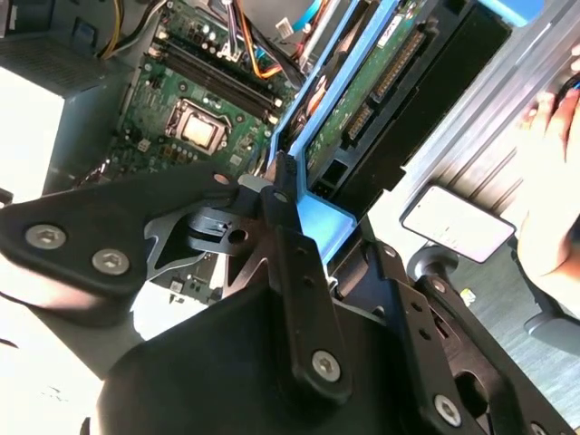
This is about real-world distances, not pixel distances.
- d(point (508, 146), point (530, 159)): 34 mm.
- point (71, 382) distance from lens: 61 mm.
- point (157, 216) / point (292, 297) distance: 38 mm.
